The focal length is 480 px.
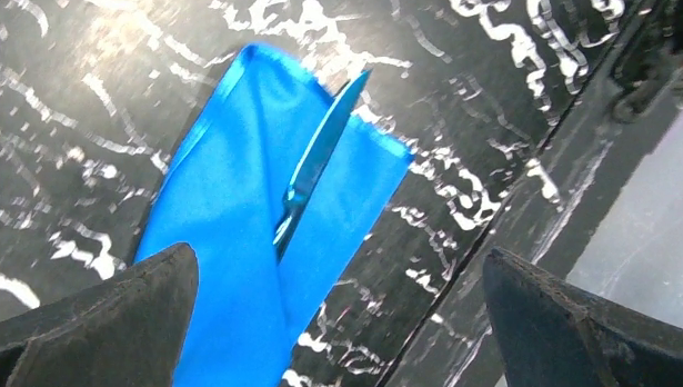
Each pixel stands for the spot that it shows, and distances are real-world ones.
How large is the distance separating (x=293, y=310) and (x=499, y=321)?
0.252m

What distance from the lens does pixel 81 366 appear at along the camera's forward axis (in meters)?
0.085

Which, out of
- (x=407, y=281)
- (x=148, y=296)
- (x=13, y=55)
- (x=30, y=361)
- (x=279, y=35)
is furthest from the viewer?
(x=407, y=281)

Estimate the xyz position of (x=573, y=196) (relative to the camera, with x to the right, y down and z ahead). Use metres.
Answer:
(0.236, 0.003, 0.484)

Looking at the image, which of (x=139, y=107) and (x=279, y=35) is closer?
(x=139, y=107)

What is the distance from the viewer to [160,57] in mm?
309

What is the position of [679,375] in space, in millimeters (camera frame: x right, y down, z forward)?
(44, 24, 61)

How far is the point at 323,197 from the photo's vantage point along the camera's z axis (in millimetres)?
363

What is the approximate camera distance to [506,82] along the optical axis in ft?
1.388

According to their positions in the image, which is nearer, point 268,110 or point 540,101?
point 268,110

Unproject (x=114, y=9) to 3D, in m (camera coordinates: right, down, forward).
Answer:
(-0.139, -0.113, 0.294)

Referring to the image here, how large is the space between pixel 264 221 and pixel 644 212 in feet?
1.460

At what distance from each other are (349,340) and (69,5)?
316 millimetres

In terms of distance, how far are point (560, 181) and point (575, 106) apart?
0.075 m

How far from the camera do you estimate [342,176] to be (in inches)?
14.33

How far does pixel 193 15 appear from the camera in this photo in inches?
12.31

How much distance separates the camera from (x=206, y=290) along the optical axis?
0.329 meters

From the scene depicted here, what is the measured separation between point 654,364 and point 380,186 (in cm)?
30.5

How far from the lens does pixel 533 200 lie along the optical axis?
464 millimetres

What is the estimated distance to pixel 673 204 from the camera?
1.816 feet

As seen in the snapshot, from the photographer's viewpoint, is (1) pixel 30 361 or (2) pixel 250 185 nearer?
(1) pixel 30 361

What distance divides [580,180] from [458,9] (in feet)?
0.727

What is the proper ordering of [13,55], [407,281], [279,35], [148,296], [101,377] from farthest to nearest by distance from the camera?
[407,281]
[279,35]
[13,55]
[148,296]
[101,377]
